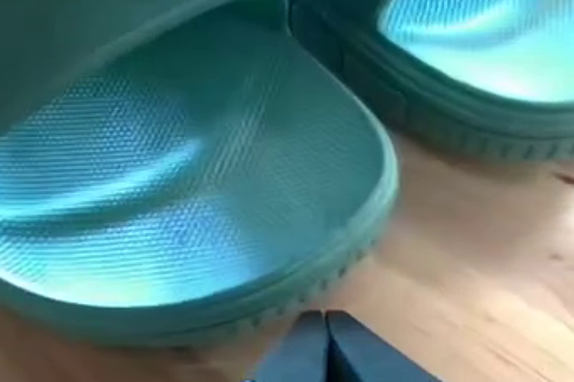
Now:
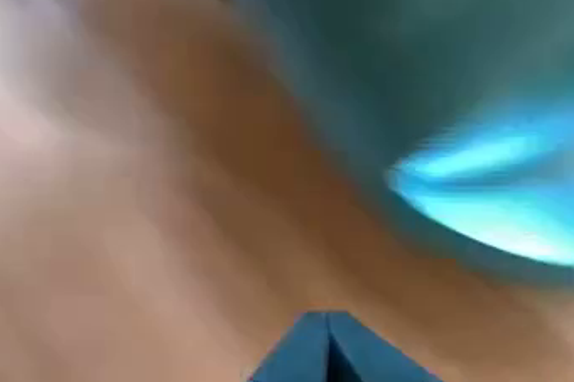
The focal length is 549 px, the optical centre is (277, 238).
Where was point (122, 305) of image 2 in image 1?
out of view
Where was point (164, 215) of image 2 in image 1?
out of view
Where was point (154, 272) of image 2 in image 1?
out of view
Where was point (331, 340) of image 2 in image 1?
on the gripper
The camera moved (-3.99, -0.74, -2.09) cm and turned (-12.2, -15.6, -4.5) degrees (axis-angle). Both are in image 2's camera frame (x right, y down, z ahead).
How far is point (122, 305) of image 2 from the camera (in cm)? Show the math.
Match in image 1: out of view, so can't triangulate
Depth ~ 17.1 cm
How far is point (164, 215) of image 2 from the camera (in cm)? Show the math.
Match in image 1: out of view, so can't triangulate
Depth ~ 17.7 cm
